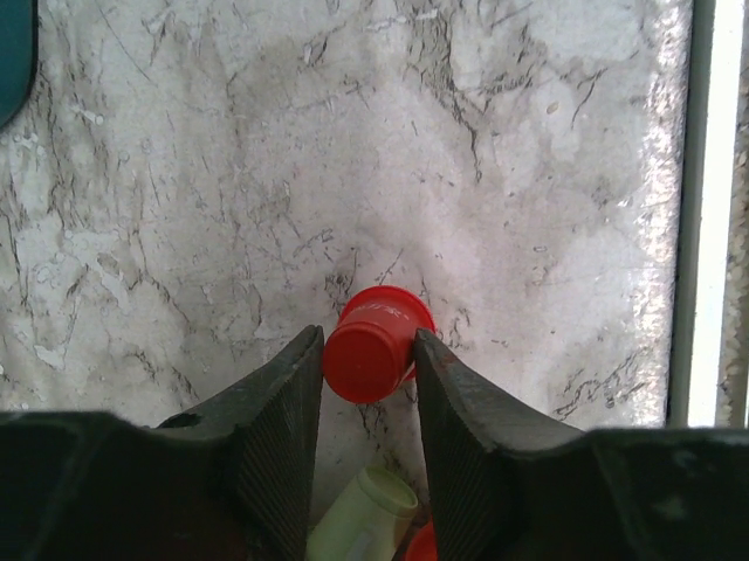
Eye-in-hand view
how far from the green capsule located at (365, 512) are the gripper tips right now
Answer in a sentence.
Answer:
The gap from the gripper tips to the green capsule located at (365, 512) is around 6.0 cm.
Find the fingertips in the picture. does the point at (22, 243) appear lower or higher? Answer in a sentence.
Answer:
The point at (22, 243) is higher in the picture.
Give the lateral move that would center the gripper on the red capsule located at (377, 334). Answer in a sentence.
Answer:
The left-right offset of the red capsule located at (377, 334) with respect to the end effector is 0.7 cm right.
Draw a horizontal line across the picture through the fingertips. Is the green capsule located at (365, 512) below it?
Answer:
Yes.
